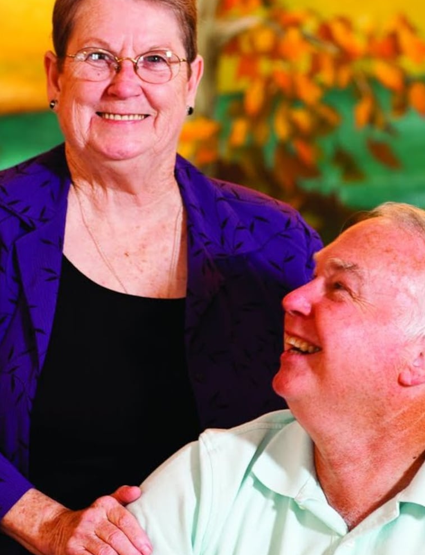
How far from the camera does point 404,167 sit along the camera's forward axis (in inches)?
203

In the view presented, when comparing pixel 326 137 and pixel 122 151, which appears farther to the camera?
pixel 326 137

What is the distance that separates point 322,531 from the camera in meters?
1.95

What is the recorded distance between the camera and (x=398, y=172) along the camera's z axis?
5.14 meters

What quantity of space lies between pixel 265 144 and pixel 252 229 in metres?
2.53

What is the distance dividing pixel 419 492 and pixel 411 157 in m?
3.38

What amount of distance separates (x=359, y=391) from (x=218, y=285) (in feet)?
1.42

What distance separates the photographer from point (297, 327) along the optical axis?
199cm

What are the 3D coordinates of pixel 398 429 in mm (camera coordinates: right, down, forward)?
(237, 195, 1956)

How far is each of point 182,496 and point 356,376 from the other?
28cm

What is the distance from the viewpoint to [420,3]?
5212 millimetres

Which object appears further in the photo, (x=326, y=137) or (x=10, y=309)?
(x=326, y=137)

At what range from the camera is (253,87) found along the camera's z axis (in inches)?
192

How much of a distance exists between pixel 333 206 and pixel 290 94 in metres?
0.40

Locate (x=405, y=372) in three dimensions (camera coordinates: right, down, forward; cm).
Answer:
(24, 12, 194)

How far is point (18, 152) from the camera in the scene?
450cm

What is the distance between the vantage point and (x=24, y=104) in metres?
4.50

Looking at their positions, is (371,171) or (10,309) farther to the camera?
(371,171)

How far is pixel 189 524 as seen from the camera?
199 cm

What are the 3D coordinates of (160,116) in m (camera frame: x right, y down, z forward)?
(-0.08, -0.23, 2.21)

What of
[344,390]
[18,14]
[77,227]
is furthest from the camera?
[18,14]

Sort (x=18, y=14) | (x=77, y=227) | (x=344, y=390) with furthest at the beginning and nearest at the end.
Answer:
1. (x=18, y=14)
2. (x=77, y=227)
3. (x=344, y=390)

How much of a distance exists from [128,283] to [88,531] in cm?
46
